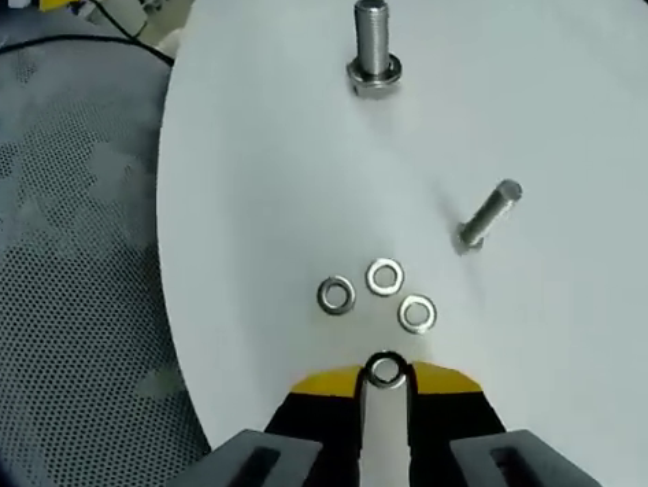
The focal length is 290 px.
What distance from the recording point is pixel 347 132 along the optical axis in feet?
0.564

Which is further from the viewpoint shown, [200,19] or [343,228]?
[200,19]

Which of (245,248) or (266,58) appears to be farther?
(266,58)

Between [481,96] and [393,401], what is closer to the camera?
[393,401]

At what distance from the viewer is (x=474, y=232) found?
0.393 feet

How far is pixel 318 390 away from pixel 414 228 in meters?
0.097

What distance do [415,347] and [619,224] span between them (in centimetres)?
16.5

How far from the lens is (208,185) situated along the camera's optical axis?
18.2 centimetres

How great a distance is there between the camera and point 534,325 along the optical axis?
119 millimetres

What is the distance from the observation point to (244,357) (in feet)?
0.482

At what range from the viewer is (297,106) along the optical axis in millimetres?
186

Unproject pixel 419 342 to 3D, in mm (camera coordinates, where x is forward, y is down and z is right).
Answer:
(131, 49, 46)

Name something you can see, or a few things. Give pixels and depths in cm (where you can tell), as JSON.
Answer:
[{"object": "small steel washer", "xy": [385, 371], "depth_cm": 12.8}, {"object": "threaded stud", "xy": [373, 43], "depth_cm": 13.7}, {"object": "mesh chair", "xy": [65, 320]}, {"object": "white table", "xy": [626, 320]}]

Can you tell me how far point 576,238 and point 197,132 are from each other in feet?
0.897

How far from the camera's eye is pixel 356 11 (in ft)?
0.393

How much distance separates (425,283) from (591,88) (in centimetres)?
24.3

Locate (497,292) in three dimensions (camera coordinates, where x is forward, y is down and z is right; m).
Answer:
(0.129, 0.026, 0.088)

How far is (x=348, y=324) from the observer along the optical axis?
5.55 inches
